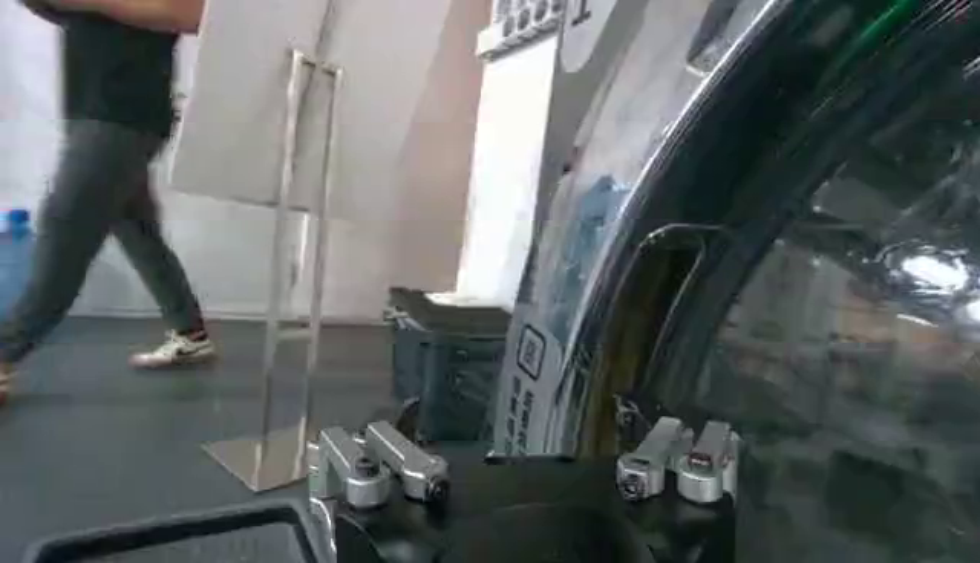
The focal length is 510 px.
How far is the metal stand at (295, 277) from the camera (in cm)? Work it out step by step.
Real size ~ 102.6 cm
Opposite edges: (249, 485), (341, 71)
Size in the image = sqrt((341 - 249)**2 + (485 - 71)**2) = 424 px
Depth = focal length * real size / size in the image = 510 * 102.6 / 424 = 123.4 cm
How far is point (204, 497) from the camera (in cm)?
112.9
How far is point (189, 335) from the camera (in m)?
2.176
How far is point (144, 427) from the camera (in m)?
1.440
